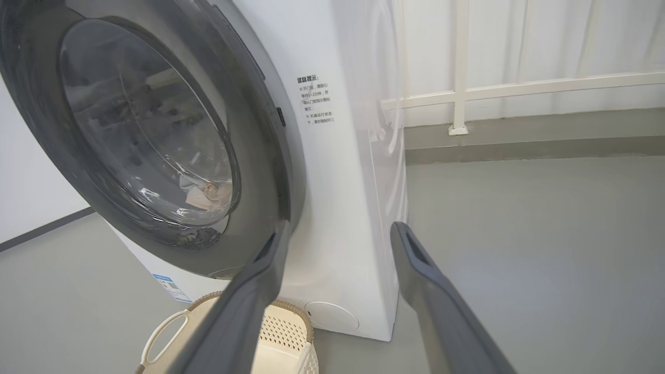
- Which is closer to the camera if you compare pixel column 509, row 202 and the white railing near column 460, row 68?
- pixel column 509, row 202
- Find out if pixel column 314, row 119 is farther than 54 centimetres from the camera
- no
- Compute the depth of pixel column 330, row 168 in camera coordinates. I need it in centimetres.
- approximately 28.2 centimetres
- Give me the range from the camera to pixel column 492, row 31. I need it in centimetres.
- approximately 78.7 centimetres
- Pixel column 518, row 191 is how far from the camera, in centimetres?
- approximately 75.3 centimetres
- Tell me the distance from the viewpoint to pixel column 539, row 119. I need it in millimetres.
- approximately 922 millimetres
